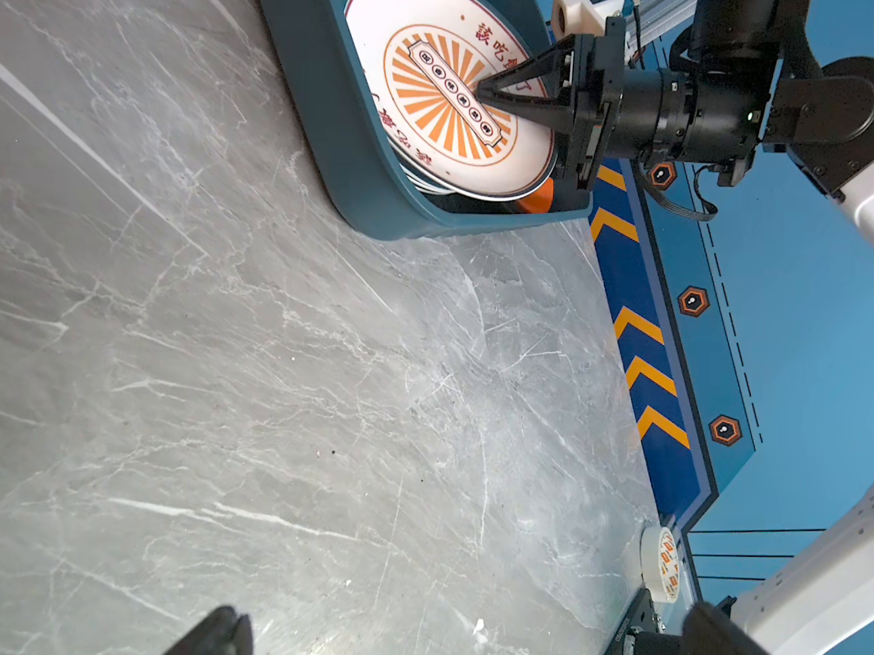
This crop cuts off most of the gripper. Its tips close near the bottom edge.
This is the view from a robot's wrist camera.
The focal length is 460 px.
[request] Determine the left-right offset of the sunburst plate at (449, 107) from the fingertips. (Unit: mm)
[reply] 7 millimetres left, roughly.
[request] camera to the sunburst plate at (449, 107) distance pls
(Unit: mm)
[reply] 336 millimetres or so.
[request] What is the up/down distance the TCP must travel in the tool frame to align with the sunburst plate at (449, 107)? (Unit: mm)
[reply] 100 millimetres up.
